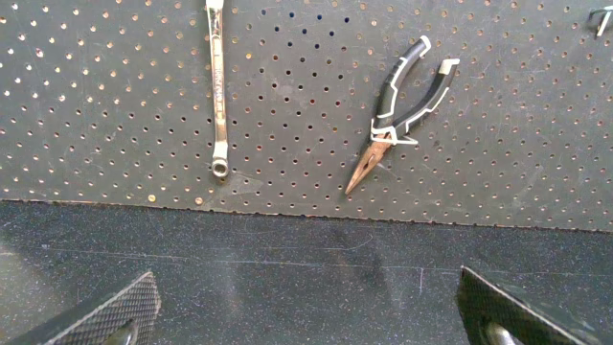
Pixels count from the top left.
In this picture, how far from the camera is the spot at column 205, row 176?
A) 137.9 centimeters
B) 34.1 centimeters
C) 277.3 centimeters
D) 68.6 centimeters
B

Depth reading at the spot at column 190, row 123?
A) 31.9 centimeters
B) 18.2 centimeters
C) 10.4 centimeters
A

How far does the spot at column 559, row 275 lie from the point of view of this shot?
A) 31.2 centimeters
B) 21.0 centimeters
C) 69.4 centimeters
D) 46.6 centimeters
A

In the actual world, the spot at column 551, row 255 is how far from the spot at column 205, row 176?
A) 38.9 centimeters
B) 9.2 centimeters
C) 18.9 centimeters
A

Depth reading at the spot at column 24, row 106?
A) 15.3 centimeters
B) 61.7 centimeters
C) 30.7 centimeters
C

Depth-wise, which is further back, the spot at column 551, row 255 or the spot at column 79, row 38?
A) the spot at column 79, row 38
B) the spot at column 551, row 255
B

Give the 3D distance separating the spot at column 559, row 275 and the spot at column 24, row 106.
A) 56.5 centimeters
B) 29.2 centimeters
A

